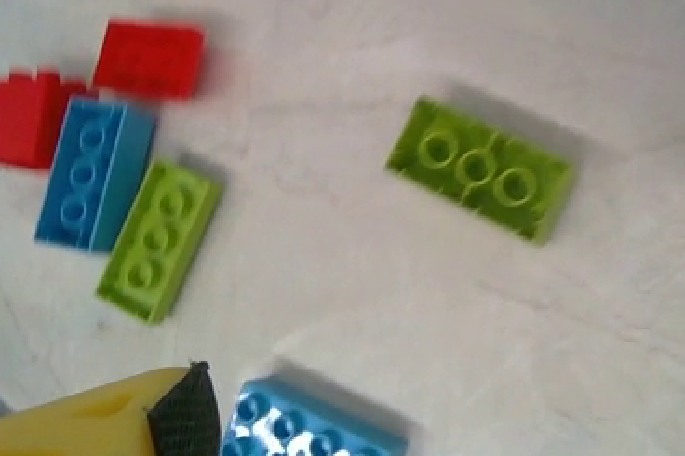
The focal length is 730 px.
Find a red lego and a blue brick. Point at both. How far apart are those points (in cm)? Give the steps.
Red lego: pixel (28, 105), depth ≈ 31.5 cm
Blue brick: pixel (97, 170), depth ≈ 31.1 cm
Difference across the image ≈ 4.3 cm
Depth difference = 31.5 - 31.1 = 0.4 cm
Distance = sqrt(difference across the image^2 + depth difference^2) = sqrt(4.3^2 + 0.4^2) = 4.3 cm
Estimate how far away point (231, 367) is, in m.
0.297
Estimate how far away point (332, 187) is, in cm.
30.2
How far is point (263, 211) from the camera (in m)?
0.308
